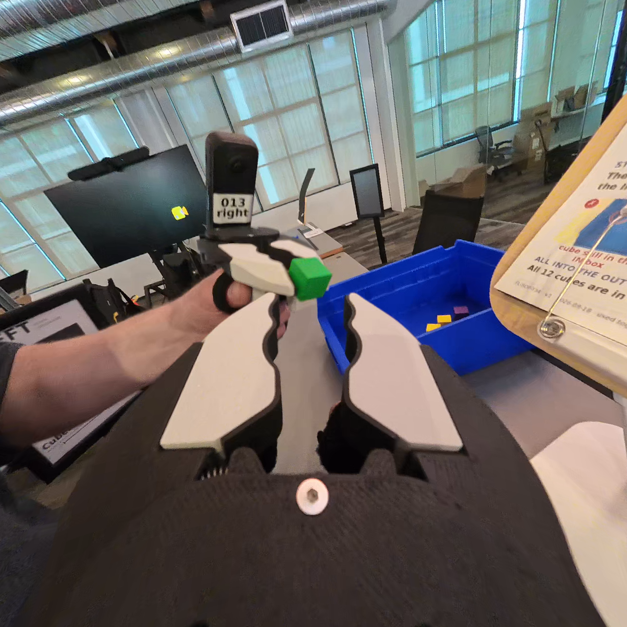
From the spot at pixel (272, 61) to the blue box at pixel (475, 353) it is 5.4 meters.
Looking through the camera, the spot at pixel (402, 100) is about 4.3 meters away.
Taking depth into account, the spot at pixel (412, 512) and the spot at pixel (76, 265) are 5.9 meters apart.
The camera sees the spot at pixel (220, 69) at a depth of 3.9 meters.
